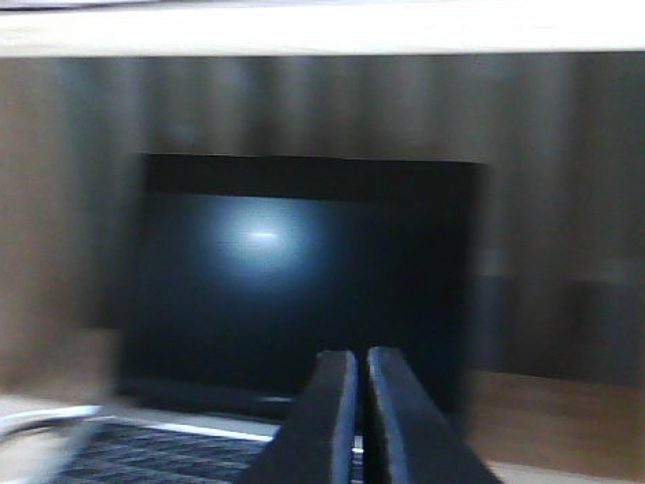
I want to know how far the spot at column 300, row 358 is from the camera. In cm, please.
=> 55.8
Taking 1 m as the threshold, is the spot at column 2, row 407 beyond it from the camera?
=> no
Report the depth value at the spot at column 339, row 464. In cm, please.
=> 8.1
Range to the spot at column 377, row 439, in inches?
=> 3.7
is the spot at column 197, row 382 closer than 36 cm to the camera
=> no
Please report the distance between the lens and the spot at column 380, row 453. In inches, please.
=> 3.6
